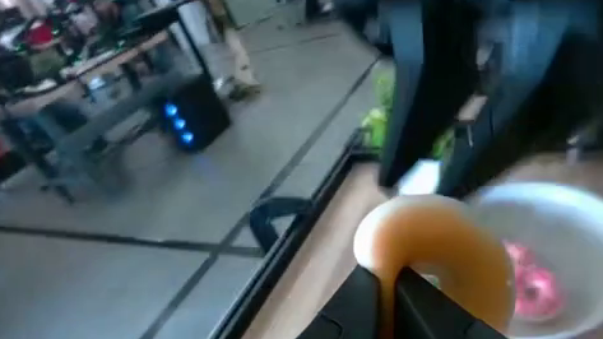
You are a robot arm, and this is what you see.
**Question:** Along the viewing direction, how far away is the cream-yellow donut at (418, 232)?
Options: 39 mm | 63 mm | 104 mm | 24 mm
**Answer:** 104 mm

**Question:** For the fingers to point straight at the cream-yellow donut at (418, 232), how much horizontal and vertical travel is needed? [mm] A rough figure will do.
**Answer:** 6 mm right / 16 mm up

